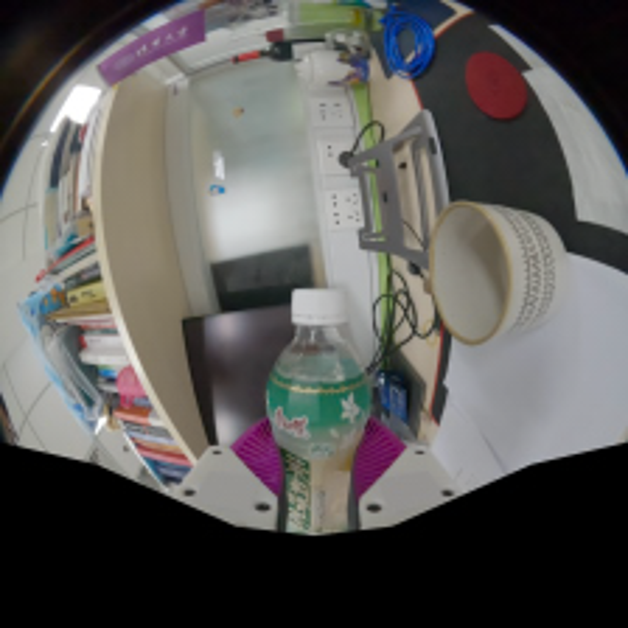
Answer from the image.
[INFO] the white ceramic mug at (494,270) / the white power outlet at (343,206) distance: 35.1 cm
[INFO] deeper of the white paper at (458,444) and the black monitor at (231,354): the black monitor
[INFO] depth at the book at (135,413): 43.2 cm
